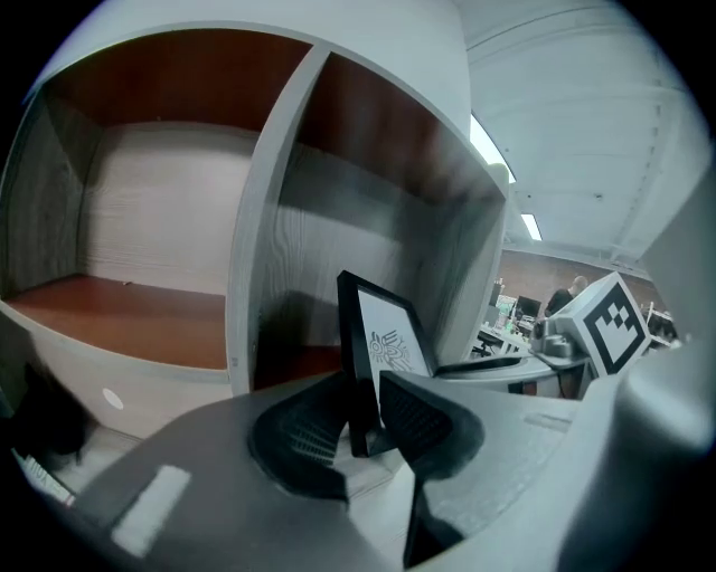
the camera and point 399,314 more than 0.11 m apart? Yes
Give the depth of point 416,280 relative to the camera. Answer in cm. That's 29.6 cm.
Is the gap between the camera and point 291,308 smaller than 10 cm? No
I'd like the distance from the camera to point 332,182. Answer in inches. That's 7.5 in.
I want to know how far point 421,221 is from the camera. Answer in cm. 26.9 cm.
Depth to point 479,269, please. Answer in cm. Roughly 20.0 cm.
